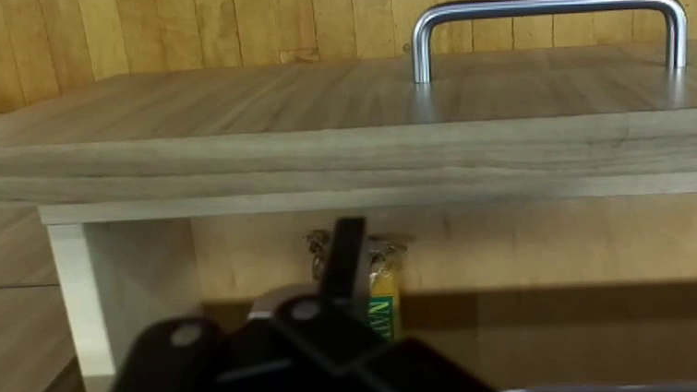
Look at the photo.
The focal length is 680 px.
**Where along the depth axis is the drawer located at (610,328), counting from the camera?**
Its depth is about 12 inches.

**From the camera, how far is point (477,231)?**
Roughly 13 inches.

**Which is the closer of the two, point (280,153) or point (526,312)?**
It looks like point (280,153) is nearer.

